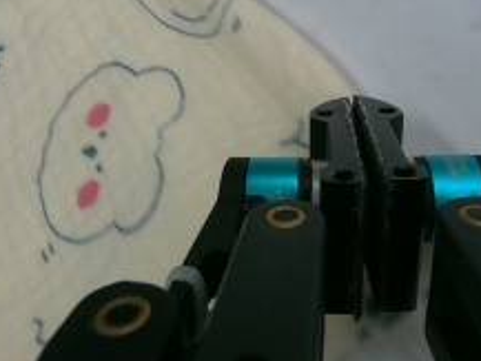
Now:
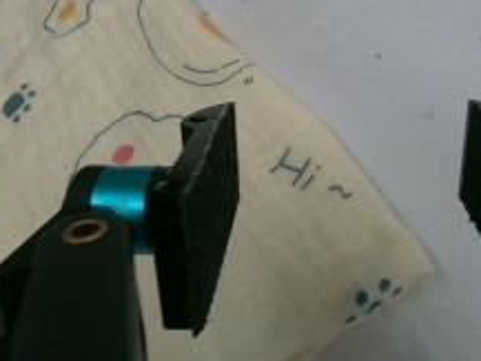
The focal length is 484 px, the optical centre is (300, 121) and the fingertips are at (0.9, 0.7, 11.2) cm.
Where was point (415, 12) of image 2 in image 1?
out of view
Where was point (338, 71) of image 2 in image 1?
out of view
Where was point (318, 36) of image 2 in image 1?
out of view
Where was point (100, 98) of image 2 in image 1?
[72, 48]
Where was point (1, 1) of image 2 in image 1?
out of view
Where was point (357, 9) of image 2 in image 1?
out of view
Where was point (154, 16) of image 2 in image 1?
out of view
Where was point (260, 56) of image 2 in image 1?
out of view
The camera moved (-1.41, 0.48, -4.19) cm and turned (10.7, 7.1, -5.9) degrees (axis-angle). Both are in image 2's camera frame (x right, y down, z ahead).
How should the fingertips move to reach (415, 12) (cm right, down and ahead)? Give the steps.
In image 1: out of view, so can't triangulate
Estimated depth: about 18.6 cm
Right of the camera = (x - centre x) * depth / focal length = (415 - 300) * 18.6 / 484 = 4.4 cm
Down from the camera = (y - centre y) * depth / focal length = (12 - 121) * 18.6 / 484 = -4.2 cm
Offset = (right, down, depth) - fingertips = (4.4, -4.2, 18.6) - (0.9, 0.7, 11.2) = (3.5, -4.9, 7.4) cm
Is that point where the fingertips would close? no
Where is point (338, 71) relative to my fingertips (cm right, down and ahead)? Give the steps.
In image 1: out of view, so can't triangulate
Estimated depth: about 17.8 cm
Right of the camera = (x - centre x) * depth / focal length = (338 - 300) * 17.8 / 484 = 1.4 cm
Down from the camera = (y - centre y) * depth / focal length = (71 - 121) * 17.8 / 484 = -1.8 cm
Offset = (right, down, depth) - fingertips = (1.4, -1.8, 17.8) - (0.9, 0.7, 11.2) = (0.5, -2.5, 6.6) cm
Is that point where the fingertips would close? no
